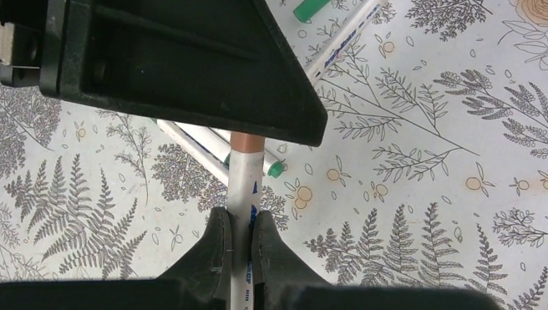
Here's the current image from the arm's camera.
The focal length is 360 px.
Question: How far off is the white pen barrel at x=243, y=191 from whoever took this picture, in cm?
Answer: 13.3cm

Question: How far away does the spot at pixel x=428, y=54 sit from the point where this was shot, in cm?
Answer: 25.6cm

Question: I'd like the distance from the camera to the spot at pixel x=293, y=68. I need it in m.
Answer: 0.119m

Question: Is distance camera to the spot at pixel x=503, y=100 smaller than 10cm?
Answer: no

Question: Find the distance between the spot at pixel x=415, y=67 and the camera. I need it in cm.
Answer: 25.7cm

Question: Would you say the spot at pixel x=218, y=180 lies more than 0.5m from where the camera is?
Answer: no

